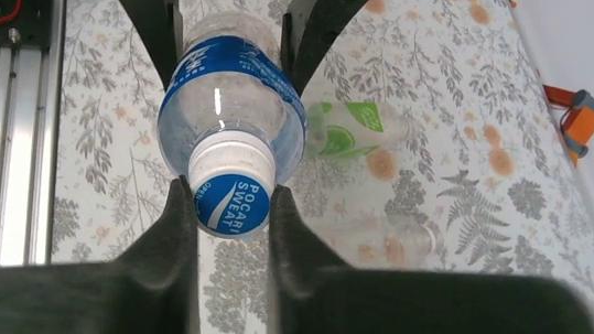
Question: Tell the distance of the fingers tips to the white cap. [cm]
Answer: Looks like 2 centimeters.

